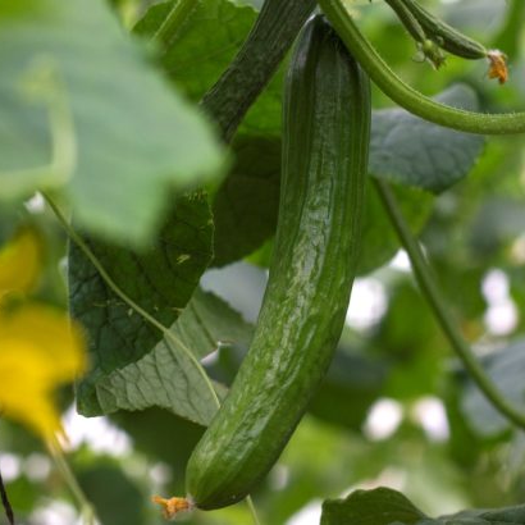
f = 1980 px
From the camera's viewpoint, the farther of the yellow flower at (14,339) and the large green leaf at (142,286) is the large green leaf.
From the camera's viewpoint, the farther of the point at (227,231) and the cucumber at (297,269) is the point at (227,231).
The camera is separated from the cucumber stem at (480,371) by 111 centimetres.
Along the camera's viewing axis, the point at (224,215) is 106 centimetres out.
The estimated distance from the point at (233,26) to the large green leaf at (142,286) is 18 centimetres.
